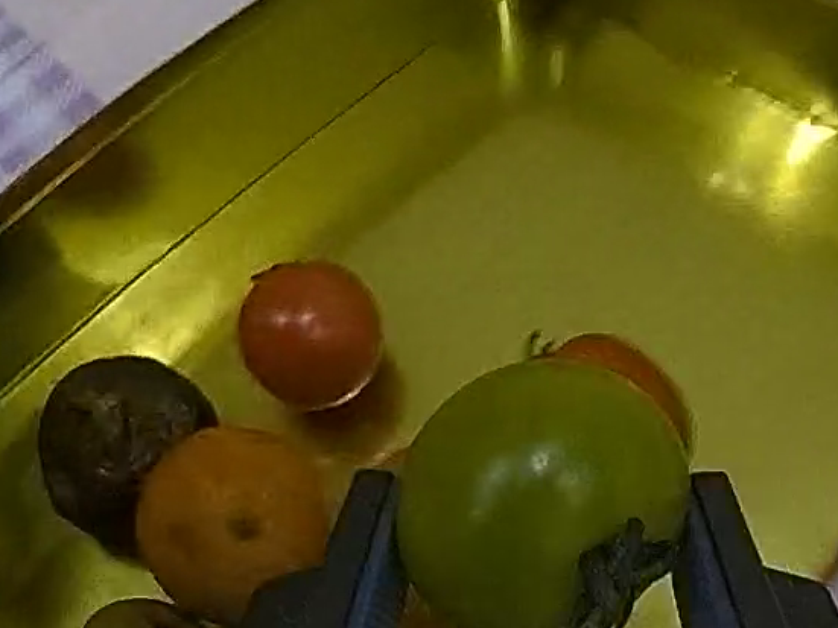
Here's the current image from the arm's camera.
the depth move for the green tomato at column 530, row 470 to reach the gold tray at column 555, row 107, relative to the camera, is farther
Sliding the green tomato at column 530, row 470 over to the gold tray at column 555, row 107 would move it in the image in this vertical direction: up.
